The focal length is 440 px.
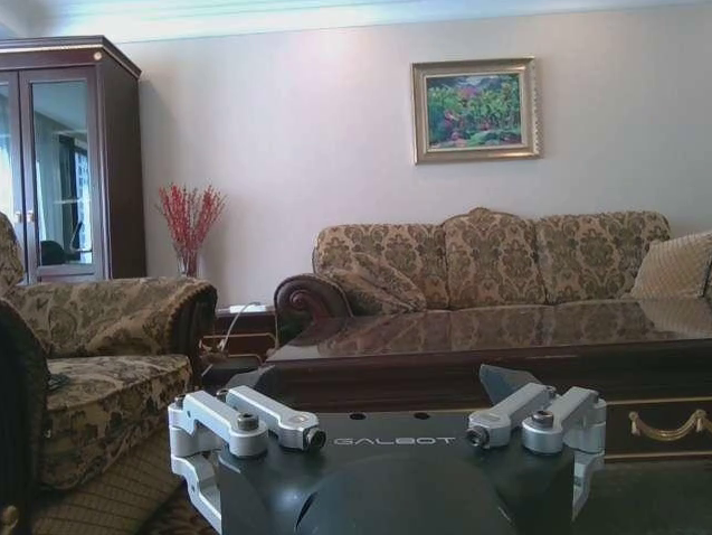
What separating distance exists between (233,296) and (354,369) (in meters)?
2.215

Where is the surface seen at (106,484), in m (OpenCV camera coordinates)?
(-0.528, 0.458, 0.919)

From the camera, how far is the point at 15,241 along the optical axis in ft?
4.814

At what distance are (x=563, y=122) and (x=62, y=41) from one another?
2.952 m

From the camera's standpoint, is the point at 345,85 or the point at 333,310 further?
the point at 345,85

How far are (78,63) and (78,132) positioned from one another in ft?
1.214

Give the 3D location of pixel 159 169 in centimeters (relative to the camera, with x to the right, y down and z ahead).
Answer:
(-126.1, -62.6, 282.4)

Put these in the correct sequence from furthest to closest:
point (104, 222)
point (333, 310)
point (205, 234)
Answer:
point (205, 234) → point (104, 222) → point (333, 310)

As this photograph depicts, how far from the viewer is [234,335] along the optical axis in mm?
1944

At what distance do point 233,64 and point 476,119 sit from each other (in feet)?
5.235

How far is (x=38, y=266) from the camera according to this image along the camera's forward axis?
2.458m

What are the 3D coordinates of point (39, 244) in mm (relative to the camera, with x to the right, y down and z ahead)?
(-1778, -129, 2460)

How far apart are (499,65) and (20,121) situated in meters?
2.816

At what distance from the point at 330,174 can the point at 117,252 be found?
1328 millimetres

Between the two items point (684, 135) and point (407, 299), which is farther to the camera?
point (684, 135)

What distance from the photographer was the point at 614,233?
2.419 m

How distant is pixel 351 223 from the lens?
9.145 ft

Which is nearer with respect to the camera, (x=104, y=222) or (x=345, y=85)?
(x=104, y=222)

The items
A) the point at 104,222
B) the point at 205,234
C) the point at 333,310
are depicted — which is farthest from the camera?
the point at 205,234

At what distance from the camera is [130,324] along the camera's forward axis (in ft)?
4.146

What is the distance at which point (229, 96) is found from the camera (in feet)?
9.286

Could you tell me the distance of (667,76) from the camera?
2.751 metres

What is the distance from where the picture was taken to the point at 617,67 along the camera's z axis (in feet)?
9.067
